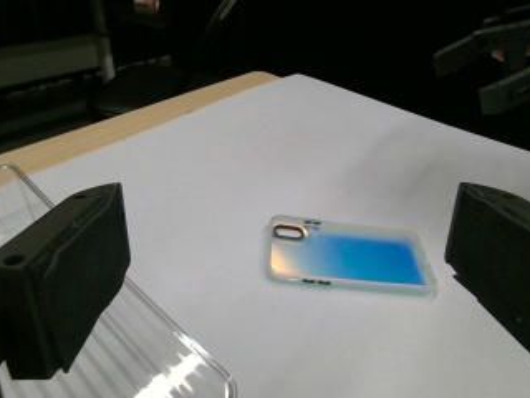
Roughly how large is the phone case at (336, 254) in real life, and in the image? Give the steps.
True span ≈ 14.8 cm
Edges: (269, 246), (429, 266)
Span in pixels = √((429 − 269)² + (266 − 246)²) = 161 px
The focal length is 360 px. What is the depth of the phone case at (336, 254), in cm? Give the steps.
Distance from the camera = focal length × true span / span in pixels = 360 × 14.8 / 161 = 33.1 cm
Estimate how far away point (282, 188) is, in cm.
40.9
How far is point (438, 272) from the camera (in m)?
0.328
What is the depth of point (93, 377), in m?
0.229
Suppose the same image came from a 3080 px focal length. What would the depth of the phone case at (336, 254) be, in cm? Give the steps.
Distance from the camera = focal length × true span / span in pixels = 3080 × 14.8 / 161 = 283.1 cm
